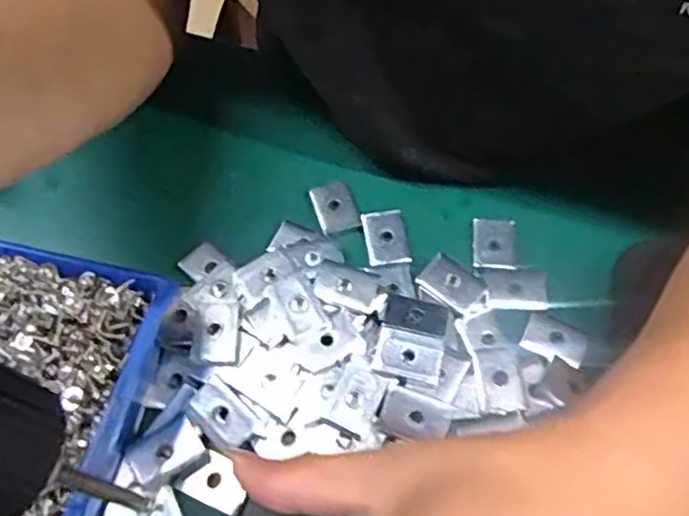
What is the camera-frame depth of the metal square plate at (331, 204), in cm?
32.6
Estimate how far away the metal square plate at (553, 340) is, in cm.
29.1
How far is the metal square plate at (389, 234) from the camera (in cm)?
31.9
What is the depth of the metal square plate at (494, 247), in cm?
31.5
